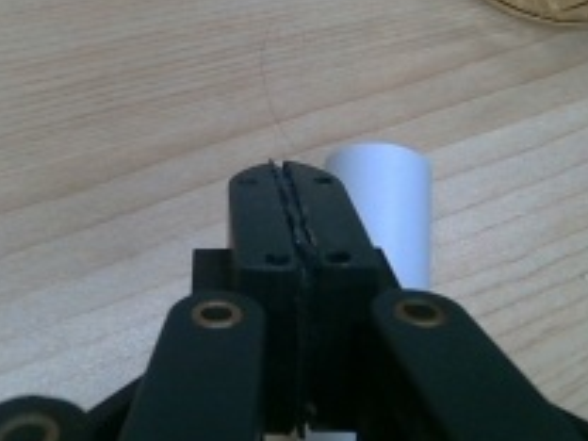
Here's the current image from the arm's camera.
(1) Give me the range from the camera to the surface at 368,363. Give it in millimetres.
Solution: 77 millimetres
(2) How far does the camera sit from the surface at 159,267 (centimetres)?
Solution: 14.4 centimetres
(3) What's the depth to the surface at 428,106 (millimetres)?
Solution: 176 millimetres
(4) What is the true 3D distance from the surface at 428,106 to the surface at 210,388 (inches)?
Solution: 5.2 inches
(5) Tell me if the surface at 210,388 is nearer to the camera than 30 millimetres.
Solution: No
